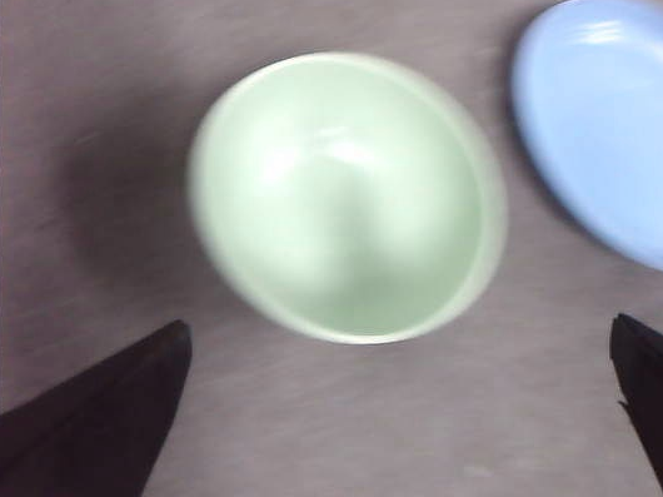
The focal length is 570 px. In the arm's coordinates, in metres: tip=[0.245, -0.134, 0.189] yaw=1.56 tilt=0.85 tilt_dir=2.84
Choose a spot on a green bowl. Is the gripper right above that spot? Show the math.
Green bowl: at (348, 195)
Going straight down, the gripper lands at: (298, 407)
Error right in the image ≈ 0.019 m
Error up in the image ≈ 0.110 m
Image right, in the arm's axes = (cos(yaw), sin(yaw)) = (cos(1.56), sin(1.56)) = (0.011, 1.000)
Image up, in the arm's axes = (-sin(yaw), cos(yaw)) = (-1.000, 0.011)
Move = error right * image right + error up * image up = 0.019 * (0.011, 1.000) + 0.110 * (-1.000, 0.011) = (-0.110, 0.020) m
Goal = tip + move = (0.245, -0.134) + (-0.110, 0.020) = (0.135, -0.114) m
Distance to move = sqrt((-0.110)^2 + 0.020^2) = 0.112 m
Lined up (within 0.02 m)? 0.112 >= 0.02, so no
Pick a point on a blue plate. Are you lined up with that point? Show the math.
Blue plate: at (648, 133)
Going straight down, the gripper lands at: (298, 407)
Error right in the image ≈ 0.227 m
Error up in the image ≈ 0.184 m
Image right, in the arm's axes = (cos(yaw), sin(yaw)) = (cos(1.56), sin(1.56)) = (0.011, 1.000)
Image up, in the arm's axes = (-sin(yaw), cos(yaw)) = (-1.000, 0.011)
Move = error right * image right + error up * image up = 0.227 * (0.011, 1.000) + 0.184 * (-1.000, 0.011) = (-0.182, 0.229) m
Goal = tip + move = (0.245, -0.134) + (-0.182, 0.229) = (0.063, 0.095) m
Distance to move = sqrt((-0.182)^2 + 0.229^2) = 0.293 m
Lined up (within 0.02 m)? 0.293 >= 0.02, so no
